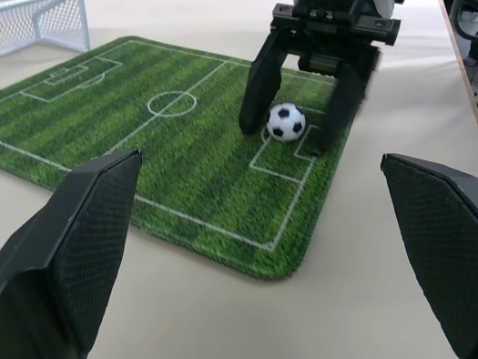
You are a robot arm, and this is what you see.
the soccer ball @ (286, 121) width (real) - 2.4 centimetres.
